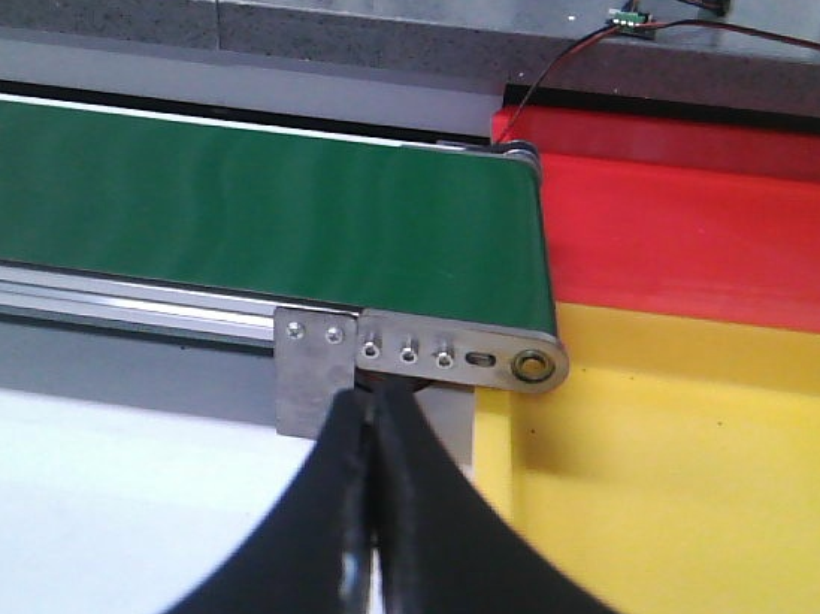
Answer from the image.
Which way should the end effector shift to line up with the yellow tray at pixel (677, 477), left or right?
Answer:
right
How far forward, along the gripper's axis, is the yellow tray at pixel (677, 477) from the tips of the jaws in cm? Round it. Digits only.
Answer:
16
Using the camera on the wrist, should the hand be nudged up or down to point right at the yellow tray at pixel (677, 477)?
Answer:
down
